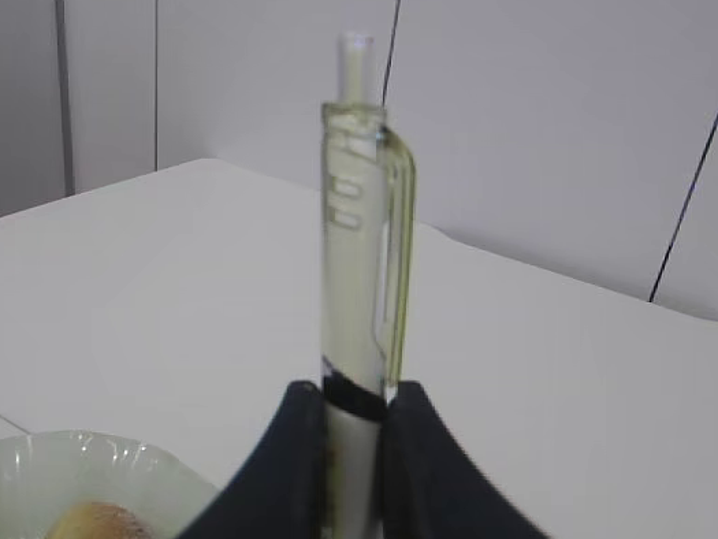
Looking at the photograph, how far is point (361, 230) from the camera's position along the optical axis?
10.8 cm

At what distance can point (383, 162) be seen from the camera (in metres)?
0.11

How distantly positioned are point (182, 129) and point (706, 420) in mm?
865

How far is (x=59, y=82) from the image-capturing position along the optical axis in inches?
46.55

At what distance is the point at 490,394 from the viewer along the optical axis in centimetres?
60.6

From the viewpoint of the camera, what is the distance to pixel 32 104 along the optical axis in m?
1.16

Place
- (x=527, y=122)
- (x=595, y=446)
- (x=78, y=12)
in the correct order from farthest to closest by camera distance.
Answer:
1. (x=78, y=12)
2. (x=527, y=122)
3. (x=595, y=446)

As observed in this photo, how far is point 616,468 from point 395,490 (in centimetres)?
49.9

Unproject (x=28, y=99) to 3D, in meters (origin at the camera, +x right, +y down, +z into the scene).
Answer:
(-0.564, -0.290, 1.147)

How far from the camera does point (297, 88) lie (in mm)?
973

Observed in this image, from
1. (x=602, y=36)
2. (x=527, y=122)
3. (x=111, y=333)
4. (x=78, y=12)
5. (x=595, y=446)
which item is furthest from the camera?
(x=78, y=12)

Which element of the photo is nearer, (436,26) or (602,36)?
(602,36)

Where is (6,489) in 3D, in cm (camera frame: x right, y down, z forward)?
(-20.6, 12.8, 39.7)

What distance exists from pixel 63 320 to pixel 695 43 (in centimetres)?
70.0

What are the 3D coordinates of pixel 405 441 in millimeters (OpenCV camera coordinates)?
(7, 24, 94)

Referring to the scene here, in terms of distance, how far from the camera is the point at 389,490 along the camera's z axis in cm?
10.4

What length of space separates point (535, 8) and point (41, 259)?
0.62m

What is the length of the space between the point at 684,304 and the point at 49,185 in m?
1.08

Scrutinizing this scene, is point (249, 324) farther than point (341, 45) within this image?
No

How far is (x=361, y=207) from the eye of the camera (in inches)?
4.24

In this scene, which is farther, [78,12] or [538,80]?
[78,12]

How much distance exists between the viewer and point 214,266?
2.488 ft

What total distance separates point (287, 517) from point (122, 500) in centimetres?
37.0
